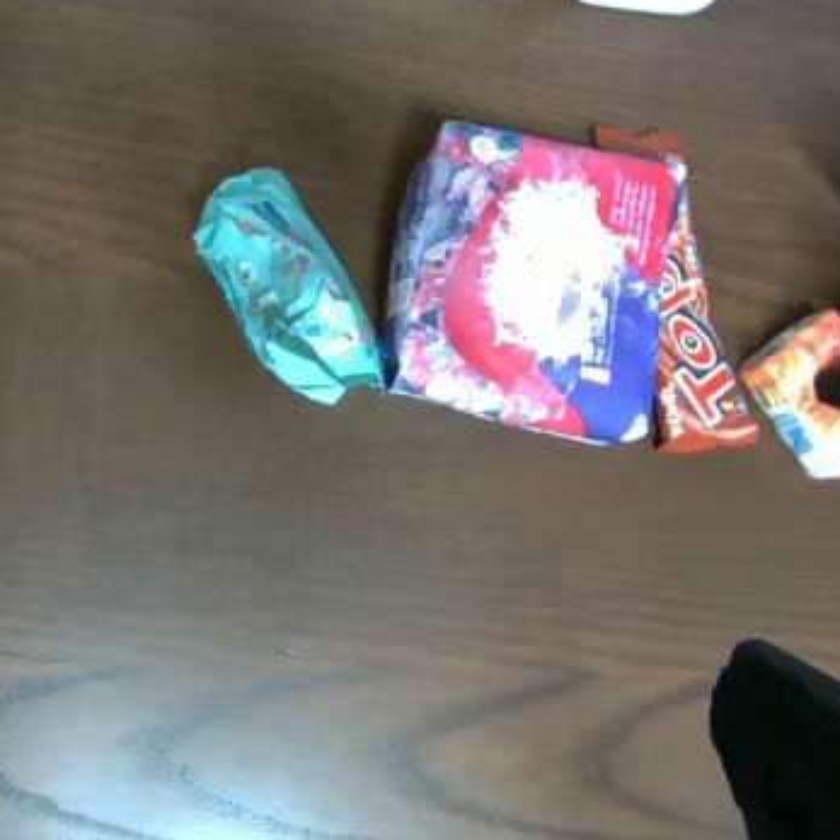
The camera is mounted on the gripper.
- fingertips to the red snack packet at (703, 412), forward component along the tool axis only? A rough figure will do.
- Close to 0.28 m.
- Which way is the red snack packet at (703, 412) from the gripper, left or right?
- Should be right.
